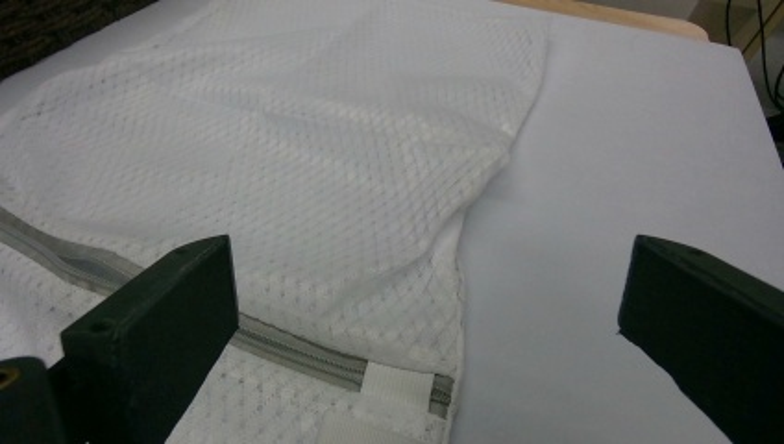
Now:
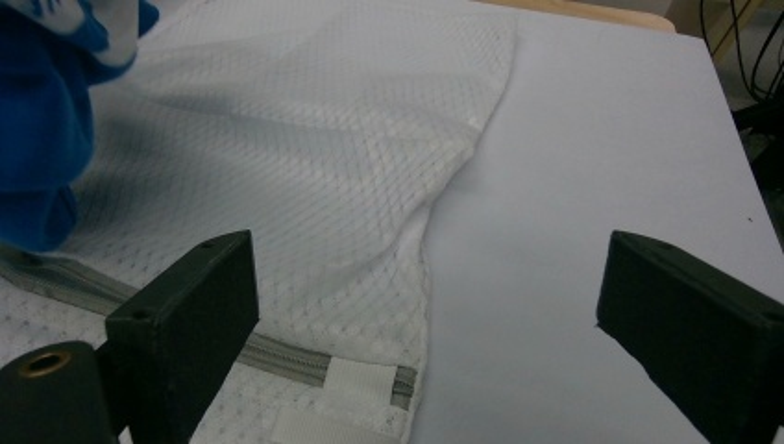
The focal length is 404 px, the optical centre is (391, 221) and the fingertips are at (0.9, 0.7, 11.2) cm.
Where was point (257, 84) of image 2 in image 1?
[290, 81]
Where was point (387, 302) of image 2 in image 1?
[423, 309]
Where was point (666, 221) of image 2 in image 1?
[702, 232]
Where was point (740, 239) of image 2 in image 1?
[780, 250]
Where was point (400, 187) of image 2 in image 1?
[435, 193]
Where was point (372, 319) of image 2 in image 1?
[409, 325]
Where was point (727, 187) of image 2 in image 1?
[763, 200]
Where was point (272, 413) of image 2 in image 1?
[310, 416]
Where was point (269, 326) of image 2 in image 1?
[307, 328]
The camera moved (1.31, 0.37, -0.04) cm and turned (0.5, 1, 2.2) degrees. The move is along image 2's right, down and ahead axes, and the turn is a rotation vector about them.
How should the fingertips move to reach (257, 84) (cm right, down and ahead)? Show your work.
Same point in image 1: (290, 81)
Lens distortion: small
Without the rotation = (290, 81) rotated by (-0.5, -1, -2.2) degrees = (278, 88)
Shift in x = 278 - 257 = 21 px
Pixels from centre = 278 - 391 = -113 px
Depth = (focal length * move right - pixels from centre * move ahead) / shift = (404 * 1.31 - (-113) * (-0.04)) / 21 = (529.24 - 4.52) / 21 = 524.72 / 21 = 25.0 cm
Right of the camera = (x - centre x) * depth / focal length = (257 - 391) * 25.0 / 404 = -8.3 cm
Down from the camera = (y - centre y) * depth / focal length = (84 - 221) * 25.0 / 404 = -8.5 cm
From the fingertips = (right, down, depth) - fingertips = (-8.3, -8.5, 25.0) - (0.9, 0.7, 11.2) = (-9.2, -9.2, 13.8) cm
Would closing now pinch that exact spot? no
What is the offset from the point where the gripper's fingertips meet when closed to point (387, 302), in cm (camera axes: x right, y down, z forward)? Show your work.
Same point in image 1: (423, 309)
Lens distortion: small
Without the rotation = (423, 309) rotated by (-0.5, -1, -2.2) degrees = (419, 311)
Shift in x = 419 - 387 = 32 px
Pixels from centre = 419 - 391 = 28 px
Depth = (focal length * move right - pixels from centre * move ahead) / shift = (404 * 1.31 - 28 * (-0.04)) / 32 = (529.24 - (-1.12)) / 32 = 530.36 / 32 = 16.6 cm
Right of the camera = (x - centre x) * depth / focal length = (387 - 391) * 16.6 / 404 = -0.2 cm
Down from the camera = (y - centre y) * depth / focal length = (302 - 221) * 16.6 / 404 = 3.3 cm
From the fingertips = (right, down, depth) - fingertips = (-0.2, 3.3, 16.6) - (0.9, 0.7, 11.2) = (-1.1, 2.6, 5.4) cm
Would closing now pinch that exact spot? no
